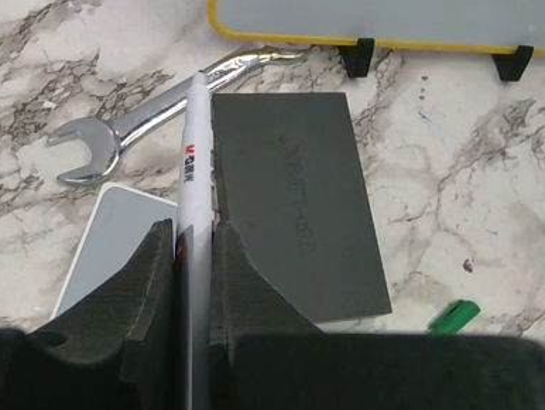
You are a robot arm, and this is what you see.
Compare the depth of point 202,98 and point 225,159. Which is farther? point 225,159
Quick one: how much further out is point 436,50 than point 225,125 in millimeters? about 78 millimetres
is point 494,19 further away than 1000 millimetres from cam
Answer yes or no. no
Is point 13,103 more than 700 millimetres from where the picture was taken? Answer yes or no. no
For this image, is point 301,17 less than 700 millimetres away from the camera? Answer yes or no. yes
